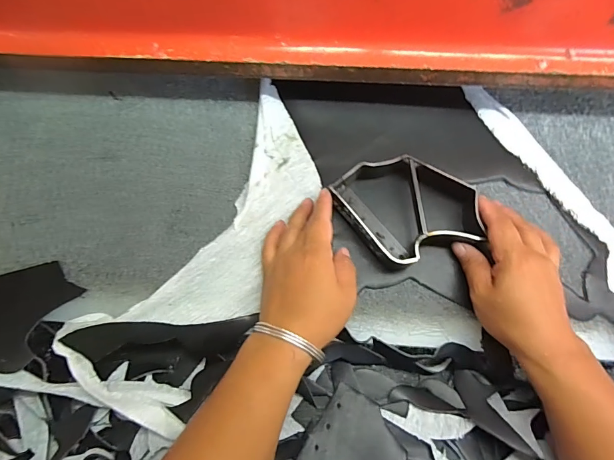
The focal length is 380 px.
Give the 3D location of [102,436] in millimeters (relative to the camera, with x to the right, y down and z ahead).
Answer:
(-191, 193, 353)

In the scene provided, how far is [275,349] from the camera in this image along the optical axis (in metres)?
0.295

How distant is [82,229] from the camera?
398 millimetres

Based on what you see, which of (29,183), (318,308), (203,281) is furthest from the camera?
(29,183)

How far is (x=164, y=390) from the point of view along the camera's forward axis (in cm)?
36.4

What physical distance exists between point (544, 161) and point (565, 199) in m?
0.046

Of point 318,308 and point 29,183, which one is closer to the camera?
point 318,308

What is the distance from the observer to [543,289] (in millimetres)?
311

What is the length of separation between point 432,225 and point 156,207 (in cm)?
29.3

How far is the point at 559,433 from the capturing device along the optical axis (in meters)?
0.303

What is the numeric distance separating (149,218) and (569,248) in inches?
17.09

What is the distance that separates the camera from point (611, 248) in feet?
1.268

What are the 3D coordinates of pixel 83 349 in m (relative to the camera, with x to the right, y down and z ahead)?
(-0.214, 0.114, 0.360)

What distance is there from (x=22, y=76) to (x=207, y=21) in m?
0.244

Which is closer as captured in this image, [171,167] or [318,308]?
[318,308]

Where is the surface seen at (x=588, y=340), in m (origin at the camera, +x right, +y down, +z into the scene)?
(0.266, 0.104, 0.361)

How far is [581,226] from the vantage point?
393mm

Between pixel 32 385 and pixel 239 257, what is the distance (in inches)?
8.59

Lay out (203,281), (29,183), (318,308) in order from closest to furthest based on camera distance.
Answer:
(318,308) < (203,281) < (29,183)

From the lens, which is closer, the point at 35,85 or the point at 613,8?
the point at 613,8

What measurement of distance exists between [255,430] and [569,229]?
0.361 m

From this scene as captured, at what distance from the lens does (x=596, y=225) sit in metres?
0.394

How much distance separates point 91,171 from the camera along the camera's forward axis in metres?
0.418
